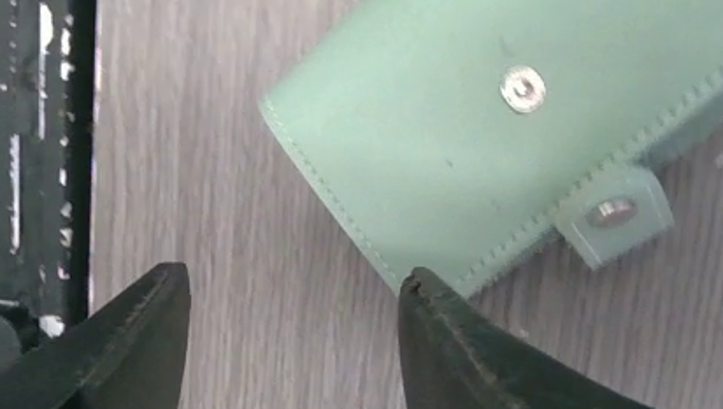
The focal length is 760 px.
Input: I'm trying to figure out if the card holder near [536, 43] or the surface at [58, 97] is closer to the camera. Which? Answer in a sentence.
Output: In the depth comparison of the card holder near [536, 43] and the surface at [58, 97], the closer one is the card holder near [536, 43].
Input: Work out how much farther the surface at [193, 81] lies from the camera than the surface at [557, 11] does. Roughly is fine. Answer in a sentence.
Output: The distance from the camera to the surface at [193, 81] exceeds that to the surface at [557, 11] by 53 mm.
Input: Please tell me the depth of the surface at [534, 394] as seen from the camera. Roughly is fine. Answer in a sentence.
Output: In this image, the depth of the surface at [534, 394] is roughly 86 mm.
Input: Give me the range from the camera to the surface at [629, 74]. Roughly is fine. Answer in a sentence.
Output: Judging by eye, the surface at [629, 74] is 164 mm from the camera.
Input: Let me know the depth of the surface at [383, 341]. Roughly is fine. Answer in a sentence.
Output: Judging by eye, the surface at [383, 341] is 222 mm from the camera.
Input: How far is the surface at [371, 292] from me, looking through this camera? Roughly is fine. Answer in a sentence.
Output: The surface at [371, 292] has a depth from the camera of 220 mm.
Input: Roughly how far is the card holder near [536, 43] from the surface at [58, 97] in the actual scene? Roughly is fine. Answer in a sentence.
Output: The actual distance between the card holder near [536, 43] and the surface at [58, 97] is close to 144 mm.
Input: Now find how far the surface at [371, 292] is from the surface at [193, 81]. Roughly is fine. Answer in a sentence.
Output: The distance from the surface at [193, 81] to the surface at [371, 292] is 80 mm.
